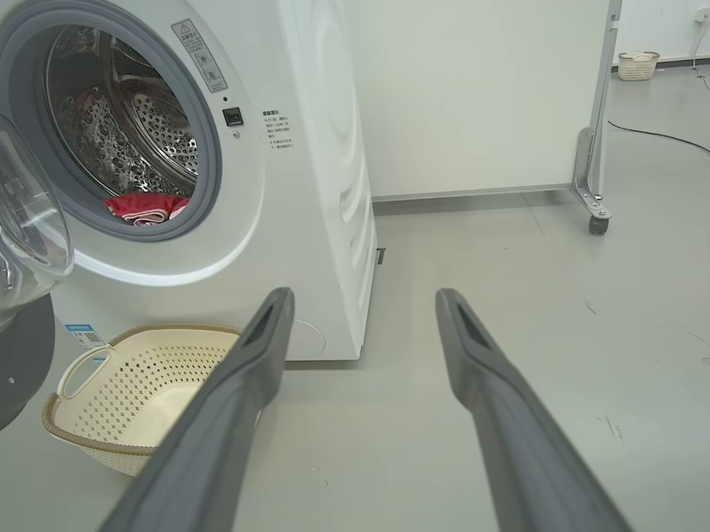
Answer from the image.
Going straight from the surface at x=397, y=248 to the surface at x=19, y=293 covers 85.4 cm.
distance from the surface at x=366, y=487 to the surface at x=677, y=232 is roughly 101.8 cm
The camera is separated from the surface at x=629, y=128 by 161.9 cm.
As for the surface at x=566, y=43 and the surface at x=19, y=293, the farther away is the surface at x=566, y=43.
The camera sees the surface at x=397, y=248 at a depth of 107.6 cm.
Seen from the camera, the surface at x=677, y=232 lies further off than the surface at x=366, y=487 by about 44.2 cm.
The depth of the surface at x=77, y=242 is 62.0 cm.
As the crow flies, the surface at x=566, y=43 to the surface at x=77, y=242 is 110.9 cm.
